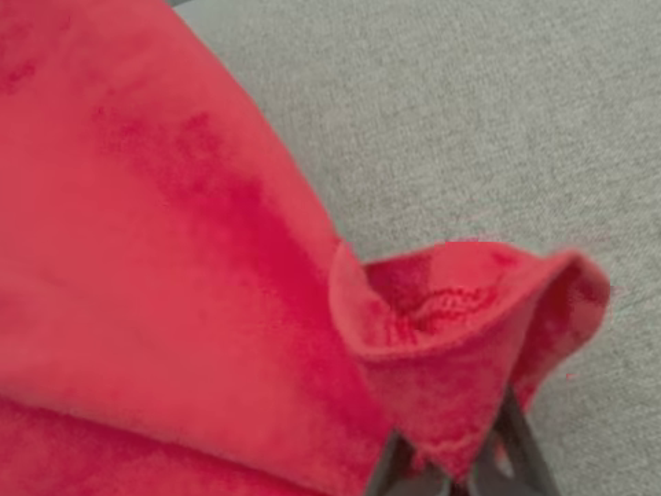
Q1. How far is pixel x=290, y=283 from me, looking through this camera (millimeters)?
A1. Around 139 mm.

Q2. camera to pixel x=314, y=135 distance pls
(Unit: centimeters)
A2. Around 21.9 cm.

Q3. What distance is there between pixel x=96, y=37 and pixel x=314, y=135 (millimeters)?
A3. Around 65 mm.

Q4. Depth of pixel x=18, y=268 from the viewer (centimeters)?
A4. Around 14.7 cm.

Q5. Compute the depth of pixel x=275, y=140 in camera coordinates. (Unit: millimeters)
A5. Around 152 mm.

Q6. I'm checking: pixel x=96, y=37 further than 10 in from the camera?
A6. Nope.

